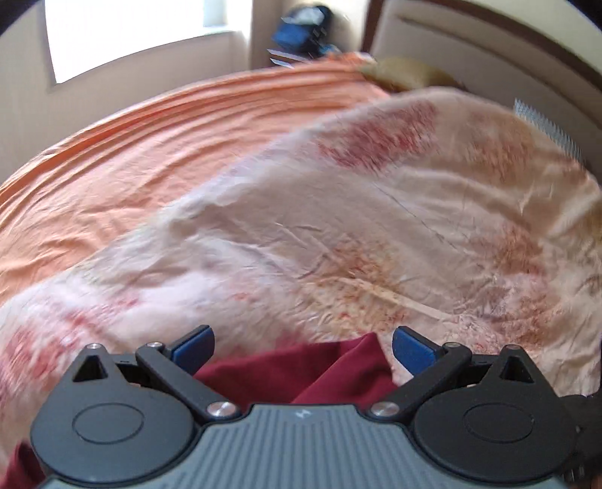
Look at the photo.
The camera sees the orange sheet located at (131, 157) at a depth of 23.0 inches.
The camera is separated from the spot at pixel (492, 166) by 16.0 inches.
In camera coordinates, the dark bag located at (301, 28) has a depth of 55.1 inches.
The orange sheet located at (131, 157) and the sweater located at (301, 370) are 26.8 inches apart.
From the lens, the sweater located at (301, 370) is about 8.0 inches away.
